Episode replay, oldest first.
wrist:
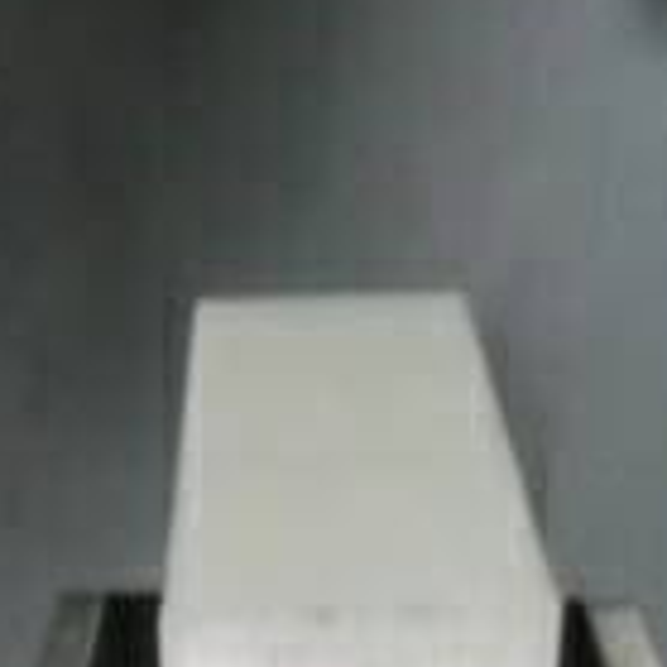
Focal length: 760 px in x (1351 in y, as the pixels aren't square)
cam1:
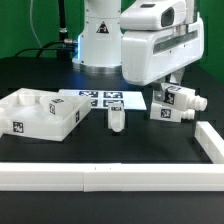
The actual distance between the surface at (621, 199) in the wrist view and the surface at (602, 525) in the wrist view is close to 1.8 in.
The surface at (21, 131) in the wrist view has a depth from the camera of 5.7 in.
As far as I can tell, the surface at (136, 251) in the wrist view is 6.0 in from the camera.
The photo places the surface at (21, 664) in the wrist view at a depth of 6.8 in.
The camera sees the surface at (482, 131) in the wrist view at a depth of 6.1 in.
